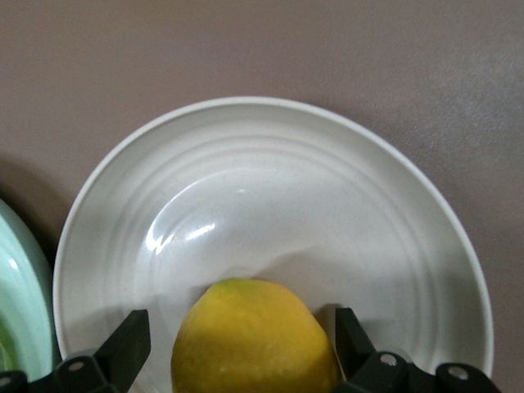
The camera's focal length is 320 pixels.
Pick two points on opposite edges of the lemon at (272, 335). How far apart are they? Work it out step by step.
Physical size ≈ 5.9 cm
Opposite edges: (177, 335), (326, 335)
Size in pixels = 326 - 177 = 149 px
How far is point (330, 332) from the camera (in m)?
0.146
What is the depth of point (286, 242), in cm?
14.5
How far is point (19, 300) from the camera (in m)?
0.170
